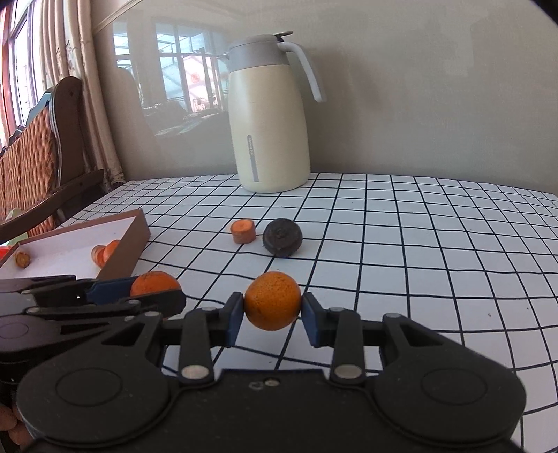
Which of the two, the spot at pixel (x=425, y=57) or the spot at pixel (x=93, y=60), is further from the camera?
That's the spot at pixel (x=93, y=60).

Which of the two, the spot at pixel (x=367, y=237) or the spot at pixel (x=349, y=154), is further from the camera?
That's the spot at pixel (x=349, y=154).

Which of the two, the spot at pixel (x=128, y=209) or the spot at pixel (x=462, y=157), is further from the camera?
That's the spot at pixel (x=128, y=209).

how far the spot at pixel (x=367, y=237) from the spot at pixel (x=93, y=60)
It comes to 87.3 centimeters.

